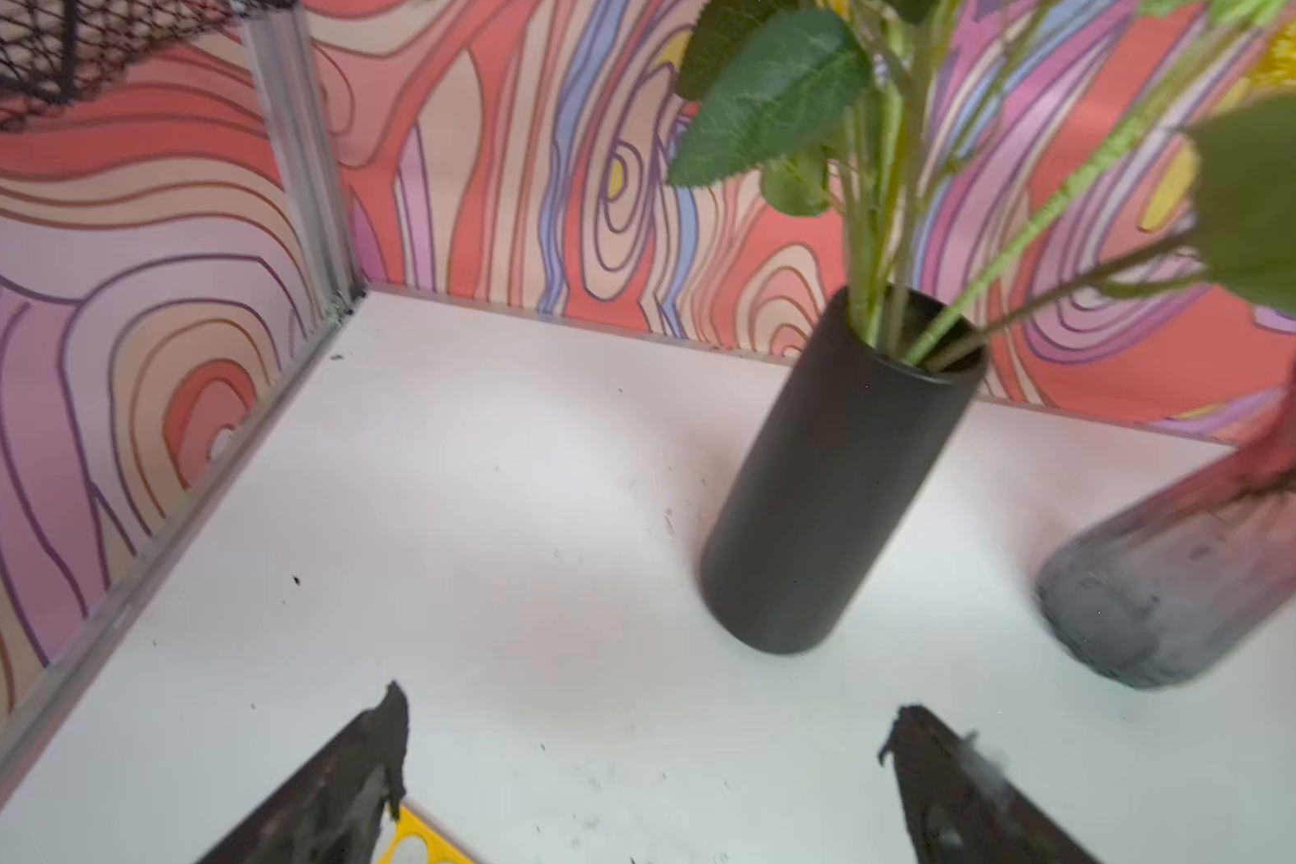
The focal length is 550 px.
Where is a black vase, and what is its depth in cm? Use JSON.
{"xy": [862, 417], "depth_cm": 23.5}
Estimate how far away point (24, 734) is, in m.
0.289
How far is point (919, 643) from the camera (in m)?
0.379
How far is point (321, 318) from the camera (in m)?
0.537
